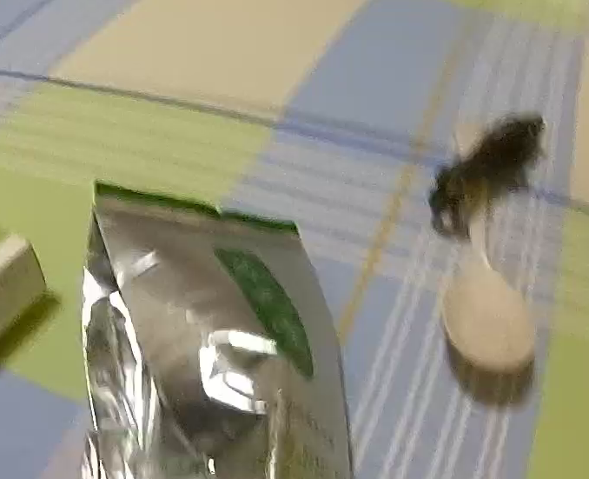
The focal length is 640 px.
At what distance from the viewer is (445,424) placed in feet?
0.681

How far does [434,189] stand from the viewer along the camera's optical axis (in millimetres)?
274

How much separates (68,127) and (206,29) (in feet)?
0.381

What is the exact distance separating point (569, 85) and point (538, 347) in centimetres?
19.4

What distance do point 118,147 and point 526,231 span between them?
0.194 meters

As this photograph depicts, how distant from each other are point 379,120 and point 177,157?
0.101 meters

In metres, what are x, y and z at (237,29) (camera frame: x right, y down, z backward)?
(-0.032, -0.132, -0.390)

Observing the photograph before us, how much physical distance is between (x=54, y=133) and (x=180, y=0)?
15.6 cm

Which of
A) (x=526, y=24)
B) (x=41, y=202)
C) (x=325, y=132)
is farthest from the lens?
(x=526, y=24)

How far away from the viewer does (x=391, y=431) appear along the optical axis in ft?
0.675

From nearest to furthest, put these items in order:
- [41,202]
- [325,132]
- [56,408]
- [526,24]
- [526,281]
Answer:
[56,408] → [526,281] → [41,202] → [325,132] → [526,24]

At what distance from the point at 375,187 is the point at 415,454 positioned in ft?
0.420

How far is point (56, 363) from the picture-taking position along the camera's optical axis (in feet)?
0.719

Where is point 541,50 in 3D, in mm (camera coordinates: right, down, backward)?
(158, -123, -380)

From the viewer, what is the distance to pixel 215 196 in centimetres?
28.5

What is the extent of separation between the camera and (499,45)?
1.252ft

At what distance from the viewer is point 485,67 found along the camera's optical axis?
363mm

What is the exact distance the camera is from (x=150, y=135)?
317mm

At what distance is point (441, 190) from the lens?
0.272m

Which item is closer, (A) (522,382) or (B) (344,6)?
(A) (522,382)

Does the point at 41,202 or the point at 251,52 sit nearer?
the point at 41,202

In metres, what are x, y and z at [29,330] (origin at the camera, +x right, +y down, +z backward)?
(-0.100, 0.033, -0.230)

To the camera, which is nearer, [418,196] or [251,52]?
[418,196]
